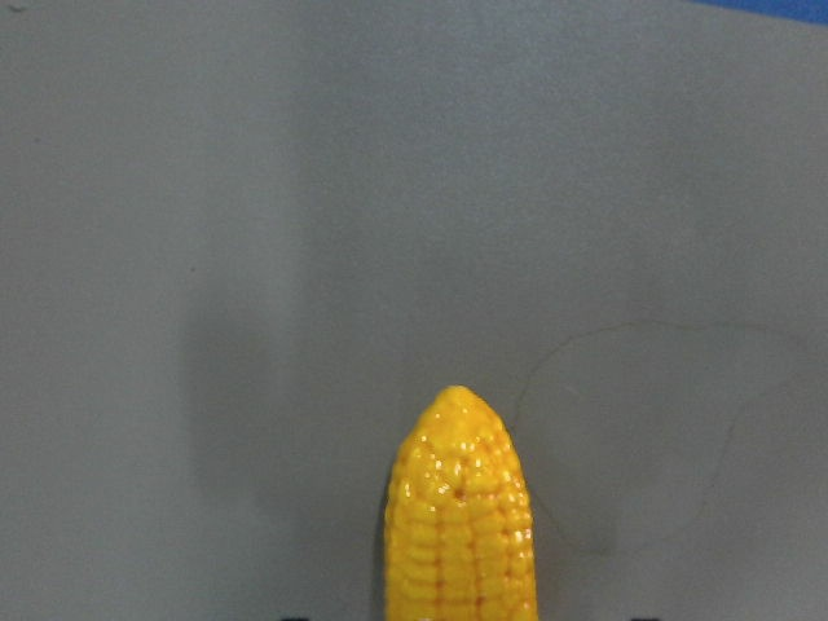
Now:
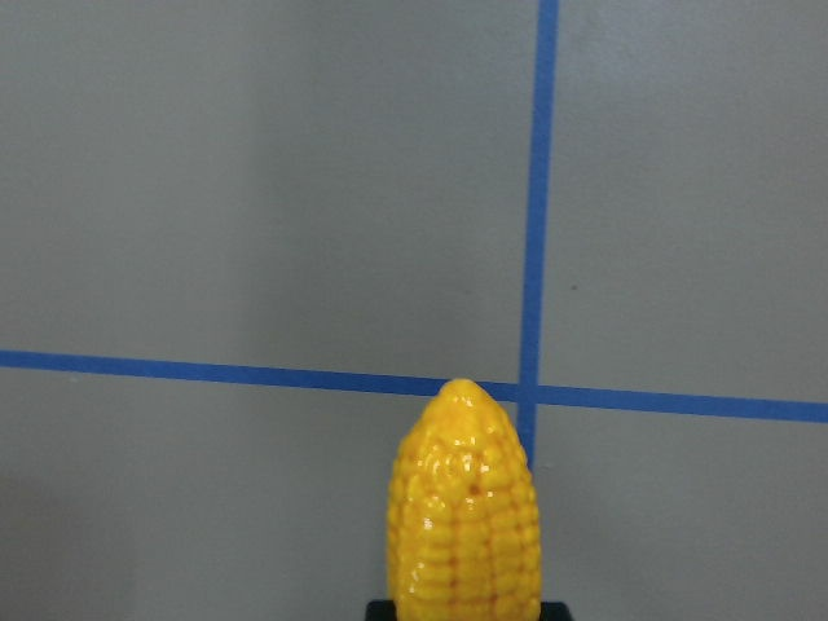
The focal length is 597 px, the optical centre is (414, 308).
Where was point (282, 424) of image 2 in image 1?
out of view
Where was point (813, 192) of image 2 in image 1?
out of view
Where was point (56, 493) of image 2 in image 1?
out of view
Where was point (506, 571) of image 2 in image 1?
moved
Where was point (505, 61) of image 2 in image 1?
out of view
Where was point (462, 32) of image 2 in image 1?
out of view
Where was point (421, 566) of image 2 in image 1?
moved
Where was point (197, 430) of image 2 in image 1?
out of view
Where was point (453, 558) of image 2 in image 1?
moved
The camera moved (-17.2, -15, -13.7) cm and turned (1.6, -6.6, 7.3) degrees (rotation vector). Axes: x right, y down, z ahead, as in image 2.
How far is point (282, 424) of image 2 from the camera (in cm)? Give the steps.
Match in image 1: out of view, so can't triangulate
Depth ≈ 33.6 cm
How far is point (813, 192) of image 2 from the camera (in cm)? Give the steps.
Match in image 1: out of view, so can't triangulate
Depth ≈ 29.2 cm
